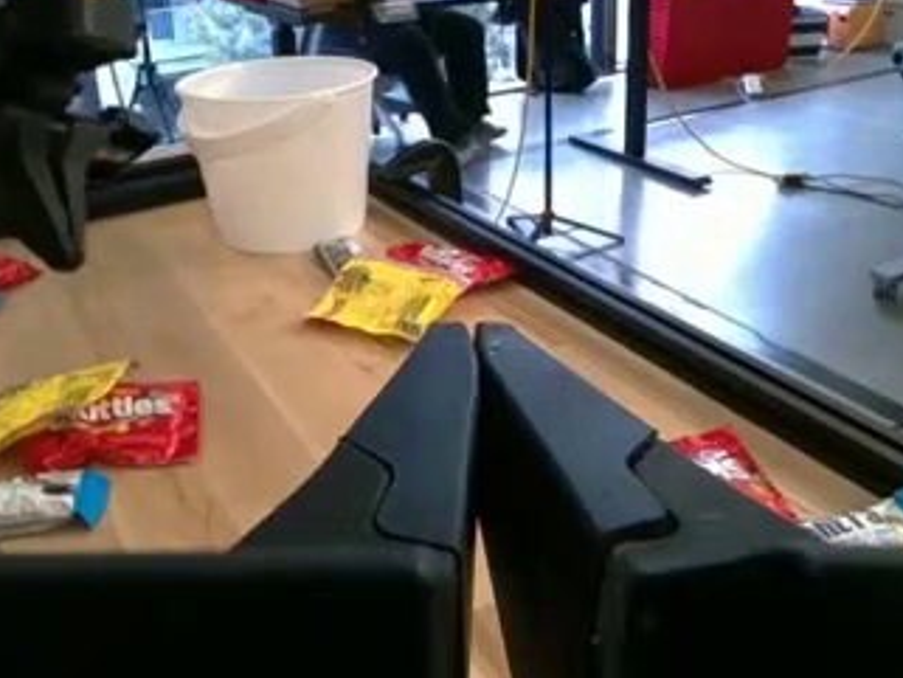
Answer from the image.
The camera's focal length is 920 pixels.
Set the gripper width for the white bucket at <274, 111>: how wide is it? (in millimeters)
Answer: 120 mm or so.
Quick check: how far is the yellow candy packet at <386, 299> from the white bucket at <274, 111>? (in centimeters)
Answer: Around 15.0 cm.
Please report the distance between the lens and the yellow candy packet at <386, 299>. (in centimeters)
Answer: Around 54.1 cm.
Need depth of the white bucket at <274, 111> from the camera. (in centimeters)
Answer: Around 59.8 cm.
